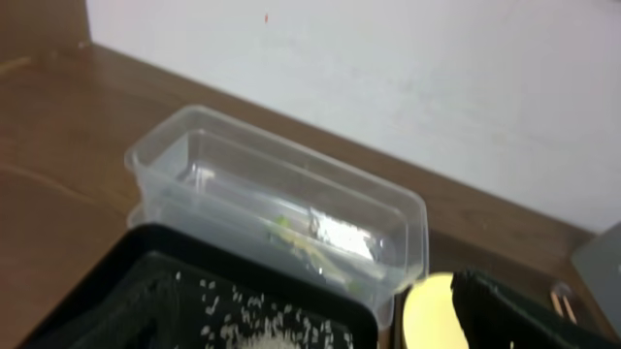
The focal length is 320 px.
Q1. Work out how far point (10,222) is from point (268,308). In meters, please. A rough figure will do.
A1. 0.28 m

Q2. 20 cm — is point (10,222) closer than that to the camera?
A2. No

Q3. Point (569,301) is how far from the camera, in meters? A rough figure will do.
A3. 0.46 m

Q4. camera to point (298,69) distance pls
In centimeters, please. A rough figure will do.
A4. 57 cm

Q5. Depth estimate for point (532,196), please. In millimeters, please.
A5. 625 mm

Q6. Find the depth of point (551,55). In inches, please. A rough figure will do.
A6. 19 in

